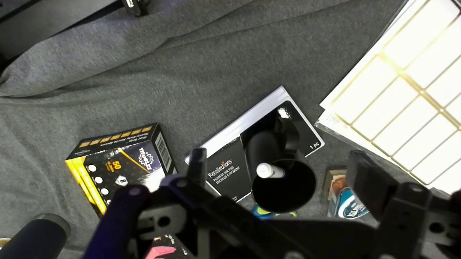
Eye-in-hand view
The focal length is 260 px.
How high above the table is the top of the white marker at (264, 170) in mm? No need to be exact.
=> 158 millimeters
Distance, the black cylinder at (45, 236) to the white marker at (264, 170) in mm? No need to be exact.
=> 431 millimeters
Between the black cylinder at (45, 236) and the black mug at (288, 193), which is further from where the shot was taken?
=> the black cylinder
